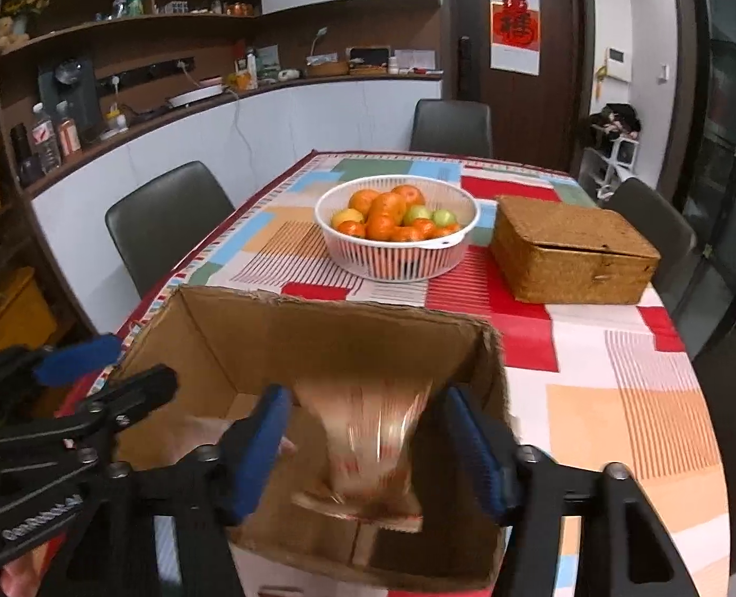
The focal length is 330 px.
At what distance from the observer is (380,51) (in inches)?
61.18

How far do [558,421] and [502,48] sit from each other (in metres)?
2.245

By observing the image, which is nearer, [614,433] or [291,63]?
[614,433]

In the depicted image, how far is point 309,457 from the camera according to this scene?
25.8 cm

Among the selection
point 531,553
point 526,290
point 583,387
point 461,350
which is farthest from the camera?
point 526,290

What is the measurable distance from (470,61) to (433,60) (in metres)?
0.330

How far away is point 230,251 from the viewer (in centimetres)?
54.5

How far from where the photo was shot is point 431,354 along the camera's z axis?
0.209 metres

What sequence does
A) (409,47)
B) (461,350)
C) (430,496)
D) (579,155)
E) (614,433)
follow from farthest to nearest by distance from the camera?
(579,155) → (409,47) → (614,433) → (430,496) → (461,350)

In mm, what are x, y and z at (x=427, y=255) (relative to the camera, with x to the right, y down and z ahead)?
(78, -56, 419)

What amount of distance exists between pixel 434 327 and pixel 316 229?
44.8 cm

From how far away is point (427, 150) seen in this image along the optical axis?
4.621ft

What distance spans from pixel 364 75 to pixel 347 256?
160.3 cm

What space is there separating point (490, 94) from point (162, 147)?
195.0 cm

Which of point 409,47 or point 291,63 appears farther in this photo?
point 291,63

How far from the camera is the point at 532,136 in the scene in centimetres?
185.9

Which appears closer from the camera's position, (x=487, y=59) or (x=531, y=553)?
(x=531, y=553)

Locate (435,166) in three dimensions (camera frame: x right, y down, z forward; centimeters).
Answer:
(19.1, -37.4, 86.3)

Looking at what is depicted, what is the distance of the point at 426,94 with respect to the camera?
4.907 ft

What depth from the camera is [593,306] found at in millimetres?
401

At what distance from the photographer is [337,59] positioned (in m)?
1.666

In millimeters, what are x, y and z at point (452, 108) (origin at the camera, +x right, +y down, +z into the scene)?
(403, -910, 1340)

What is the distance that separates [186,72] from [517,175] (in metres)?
1.691
